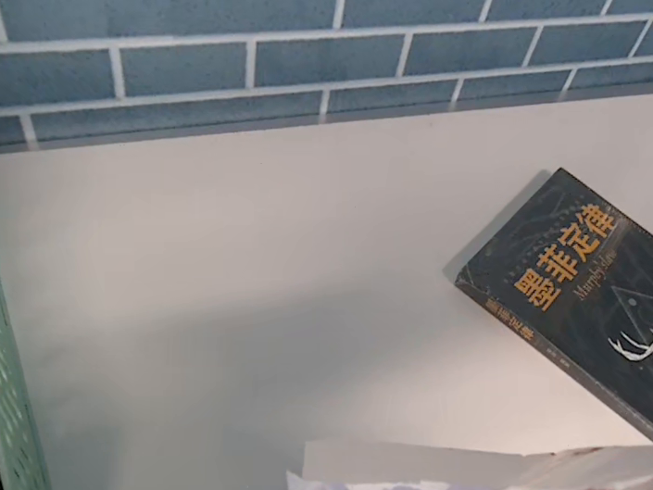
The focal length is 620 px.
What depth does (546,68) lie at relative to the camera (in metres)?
0.572

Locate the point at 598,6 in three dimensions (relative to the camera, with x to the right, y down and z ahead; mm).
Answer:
(225, -174, 544)

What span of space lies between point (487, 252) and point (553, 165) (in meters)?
0.125

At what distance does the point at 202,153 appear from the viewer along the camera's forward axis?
1.538ft

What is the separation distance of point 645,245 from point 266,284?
27.9cm

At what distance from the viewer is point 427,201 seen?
46.9cm

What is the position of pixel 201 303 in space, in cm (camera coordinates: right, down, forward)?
(-7.4, 3.7, 38.5)

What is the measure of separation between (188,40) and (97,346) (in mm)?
198

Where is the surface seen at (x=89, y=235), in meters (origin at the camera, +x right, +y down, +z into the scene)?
(-0.143, 0.000, 0.406)

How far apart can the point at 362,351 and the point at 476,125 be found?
9.23 inches

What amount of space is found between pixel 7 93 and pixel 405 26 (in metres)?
0.267

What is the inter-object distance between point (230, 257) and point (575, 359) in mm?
230

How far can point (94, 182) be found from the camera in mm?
436

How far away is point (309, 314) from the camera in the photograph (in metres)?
0.390

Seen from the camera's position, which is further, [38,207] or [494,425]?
[38,207]

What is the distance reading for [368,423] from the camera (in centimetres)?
34.6

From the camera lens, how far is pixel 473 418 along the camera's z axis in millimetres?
357

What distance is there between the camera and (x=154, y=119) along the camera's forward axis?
478 mm

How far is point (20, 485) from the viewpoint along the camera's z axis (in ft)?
0.757
